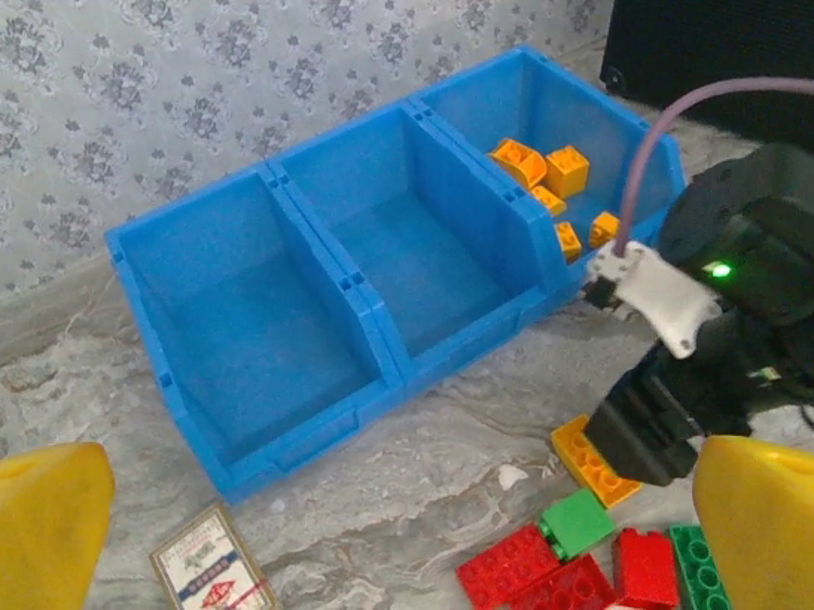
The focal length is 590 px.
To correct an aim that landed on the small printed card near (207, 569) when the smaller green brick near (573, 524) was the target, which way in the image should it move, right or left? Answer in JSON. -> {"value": "right"}
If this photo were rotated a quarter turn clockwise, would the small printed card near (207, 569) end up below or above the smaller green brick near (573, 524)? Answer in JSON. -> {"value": "above"}
